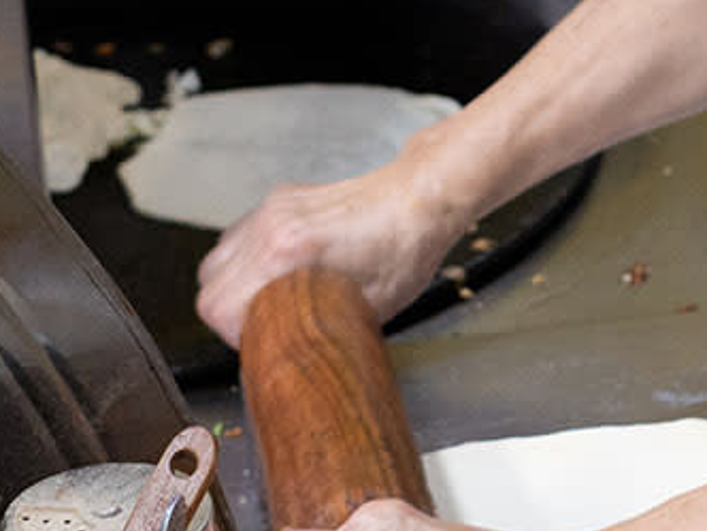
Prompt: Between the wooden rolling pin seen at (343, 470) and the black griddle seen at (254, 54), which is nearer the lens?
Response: wooden rolling pin

